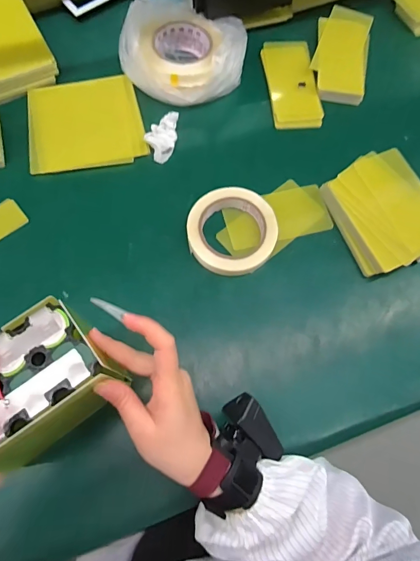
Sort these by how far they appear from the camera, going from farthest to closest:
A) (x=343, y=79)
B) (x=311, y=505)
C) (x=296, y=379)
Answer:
(x=343, y=79), (x=296, y=379), (x=311, y=505)

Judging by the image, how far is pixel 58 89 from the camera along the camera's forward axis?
542mm

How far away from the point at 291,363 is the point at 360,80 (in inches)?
16.91

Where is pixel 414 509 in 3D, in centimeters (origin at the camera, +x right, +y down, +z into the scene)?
(83.7, 93.6, 151.6)

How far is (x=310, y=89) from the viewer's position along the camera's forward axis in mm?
547

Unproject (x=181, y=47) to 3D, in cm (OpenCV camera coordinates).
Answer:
(-4.3, -35.6, 57.0)

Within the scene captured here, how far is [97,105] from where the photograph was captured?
1.751ft

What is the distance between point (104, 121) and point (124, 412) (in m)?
0.41

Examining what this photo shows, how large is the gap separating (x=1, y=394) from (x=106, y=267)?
0.22 m

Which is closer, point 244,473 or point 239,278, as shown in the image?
point 244,473

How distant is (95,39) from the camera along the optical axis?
59.1 centimetres

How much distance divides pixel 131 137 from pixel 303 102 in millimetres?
256

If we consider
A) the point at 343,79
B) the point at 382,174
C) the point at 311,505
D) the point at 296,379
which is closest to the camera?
the point at 311,505

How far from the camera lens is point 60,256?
0.47 metres

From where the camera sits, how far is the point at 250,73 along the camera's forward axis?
0.56 metres

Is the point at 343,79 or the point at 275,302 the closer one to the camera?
the point at 275,302

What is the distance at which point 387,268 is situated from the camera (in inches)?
17.66

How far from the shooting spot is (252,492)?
1.039ft

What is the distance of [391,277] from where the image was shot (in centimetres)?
46.9

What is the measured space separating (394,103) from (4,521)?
73.5cm

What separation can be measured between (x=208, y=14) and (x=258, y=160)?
0.737ft

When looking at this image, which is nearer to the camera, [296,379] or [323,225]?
[296,379]

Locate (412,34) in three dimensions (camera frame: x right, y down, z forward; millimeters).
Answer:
(330, -401, 599)
